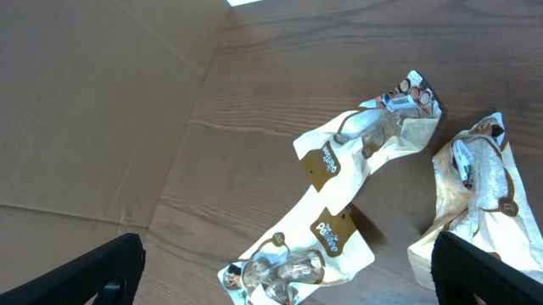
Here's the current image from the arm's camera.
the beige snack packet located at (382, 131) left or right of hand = right
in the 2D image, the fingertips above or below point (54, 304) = above
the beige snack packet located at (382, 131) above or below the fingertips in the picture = above
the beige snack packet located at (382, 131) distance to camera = 40 centimetres
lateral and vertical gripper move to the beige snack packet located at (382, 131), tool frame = right 16 centimetres and down 8 centimetres
